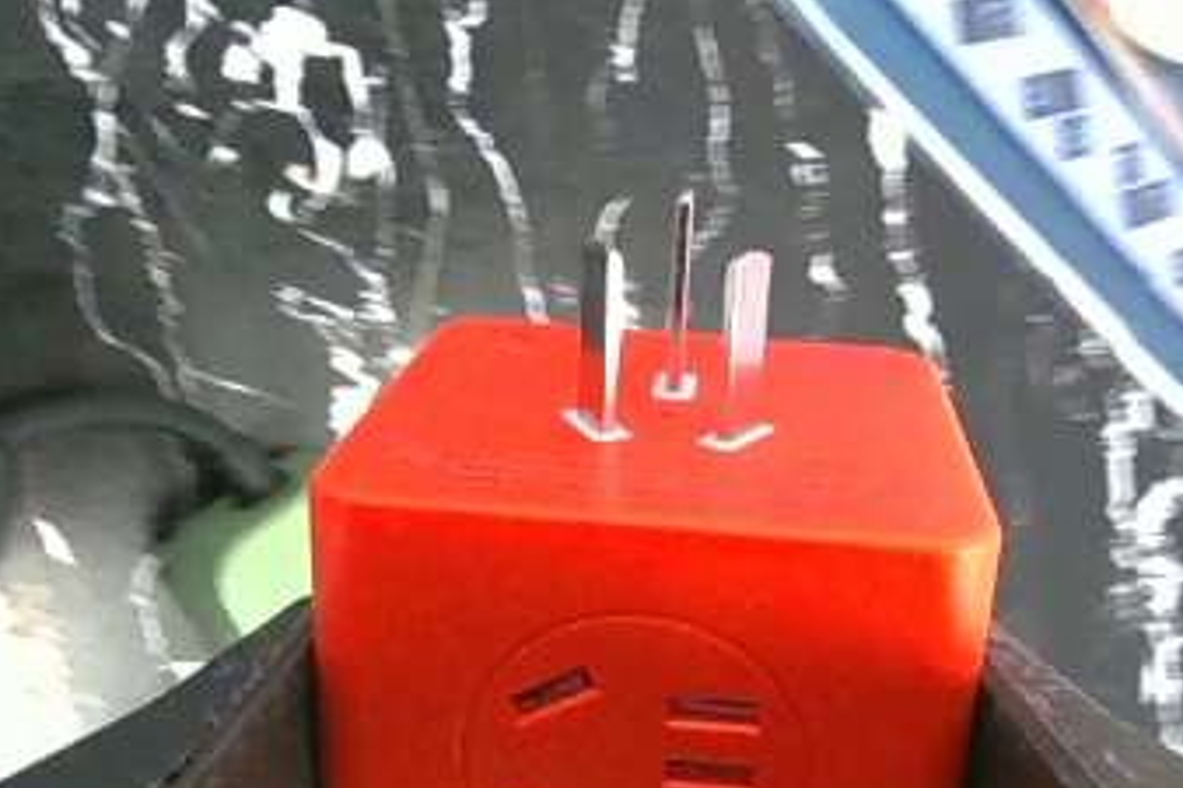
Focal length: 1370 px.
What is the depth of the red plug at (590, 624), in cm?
11.5
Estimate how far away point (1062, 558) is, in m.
0.485
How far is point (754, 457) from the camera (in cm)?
12.2
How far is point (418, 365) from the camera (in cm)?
13.6
